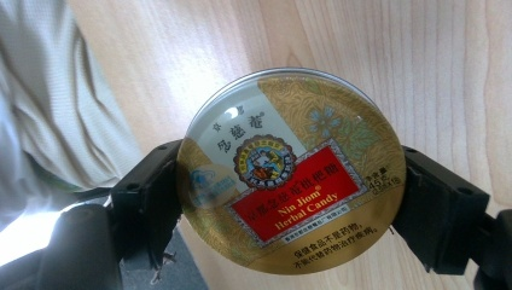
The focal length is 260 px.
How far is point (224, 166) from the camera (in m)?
0.077
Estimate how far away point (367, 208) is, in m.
0.080
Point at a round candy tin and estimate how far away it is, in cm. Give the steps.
Pixel: (290, 173)
Opposite edges: (179, 171), (405, 171)
Apparent size = 405 − 179 = 226 px
True size ≈ 6.7 cm
Depth = focal length × true size / apparent size = 260 × 6.7 / 226 = 7.7 cm
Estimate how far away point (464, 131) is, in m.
0.176
